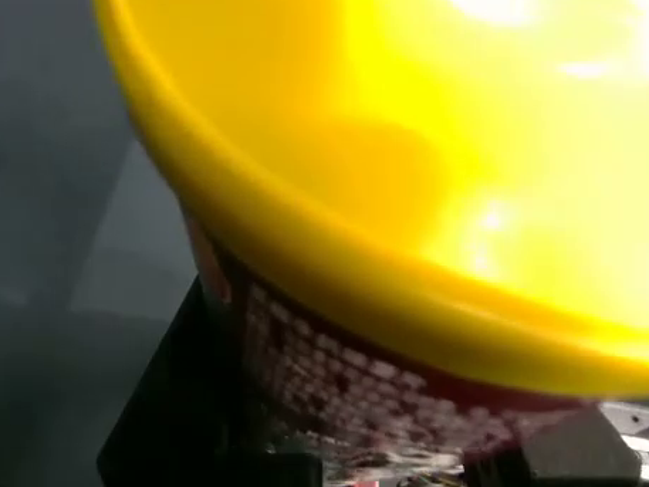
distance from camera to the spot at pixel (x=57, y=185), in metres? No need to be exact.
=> Roughly 0.25 metres.
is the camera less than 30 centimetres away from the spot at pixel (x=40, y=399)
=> yes
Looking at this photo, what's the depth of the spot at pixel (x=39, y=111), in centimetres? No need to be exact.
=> Maybe 27 centimetres.
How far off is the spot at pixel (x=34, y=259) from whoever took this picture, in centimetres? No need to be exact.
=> Its depth is about 22 centimetres.
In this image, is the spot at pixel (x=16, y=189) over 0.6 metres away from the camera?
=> no
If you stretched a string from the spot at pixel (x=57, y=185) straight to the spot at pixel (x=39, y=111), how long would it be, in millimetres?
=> About 56 millimetres apart.
